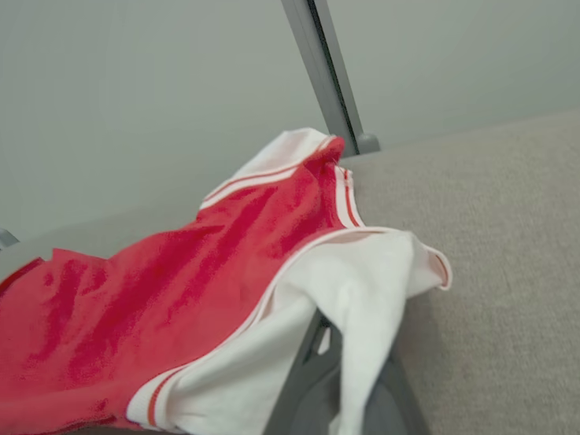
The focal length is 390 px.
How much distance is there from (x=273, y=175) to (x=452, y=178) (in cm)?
16.4

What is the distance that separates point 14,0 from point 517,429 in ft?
3.05

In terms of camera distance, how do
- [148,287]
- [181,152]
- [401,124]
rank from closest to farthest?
[148,287] < [401,124] < [181,152]

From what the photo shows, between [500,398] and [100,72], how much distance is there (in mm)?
839

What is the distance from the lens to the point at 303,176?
34.3 cm

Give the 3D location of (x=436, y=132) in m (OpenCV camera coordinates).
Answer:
(0.271, -0.157, 0.705)

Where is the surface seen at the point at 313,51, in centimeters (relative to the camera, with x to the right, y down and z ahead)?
(4.1, -27.9, 66.9)

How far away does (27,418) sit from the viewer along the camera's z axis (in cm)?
23.3

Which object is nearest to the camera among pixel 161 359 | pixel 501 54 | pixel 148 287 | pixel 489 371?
pixel 489 371

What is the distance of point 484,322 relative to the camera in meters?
0.20

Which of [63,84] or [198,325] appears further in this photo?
[63,84]

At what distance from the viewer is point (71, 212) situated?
1.07m

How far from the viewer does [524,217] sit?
0.25 m

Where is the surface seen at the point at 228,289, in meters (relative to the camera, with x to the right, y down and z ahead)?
(-0.043, 0.052, 0.285)

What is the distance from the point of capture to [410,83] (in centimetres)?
66.2

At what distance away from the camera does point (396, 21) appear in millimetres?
603

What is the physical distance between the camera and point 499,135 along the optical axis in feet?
1.17

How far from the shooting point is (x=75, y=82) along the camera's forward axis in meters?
0.81

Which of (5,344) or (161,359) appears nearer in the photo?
(161,359)

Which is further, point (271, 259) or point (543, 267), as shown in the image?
point (271, 259)

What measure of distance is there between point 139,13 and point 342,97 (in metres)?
0.37

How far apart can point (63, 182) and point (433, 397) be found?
1.03 m

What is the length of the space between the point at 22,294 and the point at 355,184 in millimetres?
306
